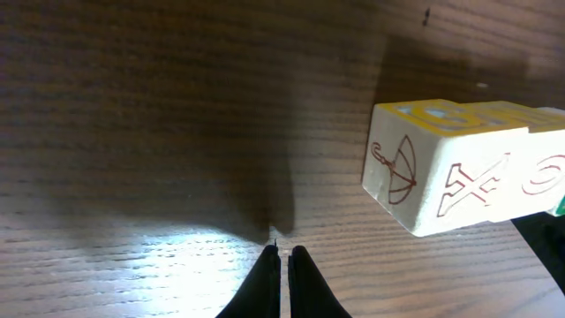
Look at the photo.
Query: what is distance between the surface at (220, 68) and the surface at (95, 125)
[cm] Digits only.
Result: 3.3
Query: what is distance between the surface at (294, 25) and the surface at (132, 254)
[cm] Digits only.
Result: 8.1
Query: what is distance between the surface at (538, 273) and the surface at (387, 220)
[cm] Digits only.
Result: 15.9
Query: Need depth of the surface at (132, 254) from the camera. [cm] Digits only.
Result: 8.7
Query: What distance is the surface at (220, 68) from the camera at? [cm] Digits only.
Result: 7.2
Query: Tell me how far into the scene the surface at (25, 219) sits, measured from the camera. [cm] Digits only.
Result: 7.2
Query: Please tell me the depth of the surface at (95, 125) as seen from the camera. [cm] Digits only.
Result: 6.9
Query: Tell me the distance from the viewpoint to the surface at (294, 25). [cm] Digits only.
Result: 7.3
